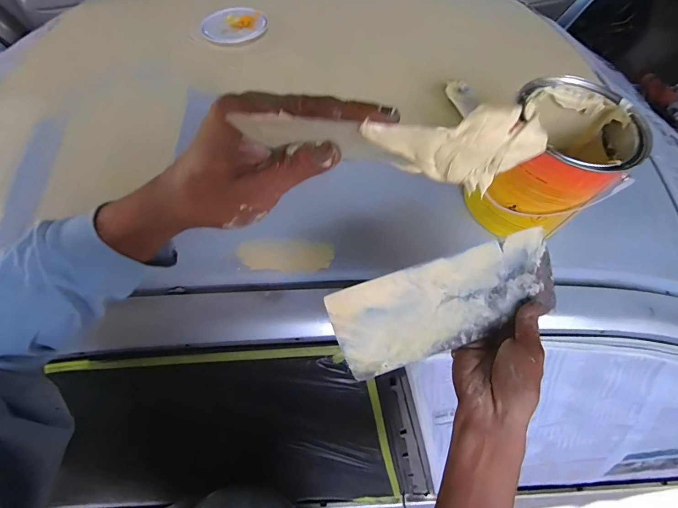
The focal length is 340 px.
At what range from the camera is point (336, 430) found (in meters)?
0.731

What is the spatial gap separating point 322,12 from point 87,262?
2.870 feet

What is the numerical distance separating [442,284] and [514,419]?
13.2 cm

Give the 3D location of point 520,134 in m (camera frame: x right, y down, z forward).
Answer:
(0.084, -0.055, 0.156)

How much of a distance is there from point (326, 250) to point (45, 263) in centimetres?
31.2

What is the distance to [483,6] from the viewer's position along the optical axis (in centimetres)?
92.0

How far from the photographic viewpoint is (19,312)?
23.6cm

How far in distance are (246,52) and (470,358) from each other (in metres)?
0.792

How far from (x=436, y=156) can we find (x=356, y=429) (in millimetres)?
694

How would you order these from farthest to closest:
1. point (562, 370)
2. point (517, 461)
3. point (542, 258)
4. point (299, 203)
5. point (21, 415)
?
point (562, 370) → point (299, 203) → point (542, 258) → point (517, 461) → point (21, 415)

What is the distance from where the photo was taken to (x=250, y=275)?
47.7 centimetres

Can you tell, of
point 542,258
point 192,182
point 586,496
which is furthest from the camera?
point 586,496

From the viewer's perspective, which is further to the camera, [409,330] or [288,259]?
[288,259]

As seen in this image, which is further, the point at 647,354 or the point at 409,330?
the point at 647,354

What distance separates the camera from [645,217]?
0.576m

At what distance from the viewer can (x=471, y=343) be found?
1.108 ft

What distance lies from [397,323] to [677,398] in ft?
1.922

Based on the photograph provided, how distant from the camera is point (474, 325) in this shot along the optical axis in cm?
33.9

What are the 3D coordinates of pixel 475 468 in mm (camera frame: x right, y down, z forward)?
(124, 194, 305)

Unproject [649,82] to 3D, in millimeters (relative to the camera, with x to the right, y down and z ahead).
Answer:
(1371, -756, 1491)

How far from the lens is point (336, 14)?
2.840ft

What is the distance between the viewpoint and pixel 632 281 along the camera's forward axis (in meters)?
0.529

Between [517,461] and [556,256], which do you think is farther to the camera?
[556,256]
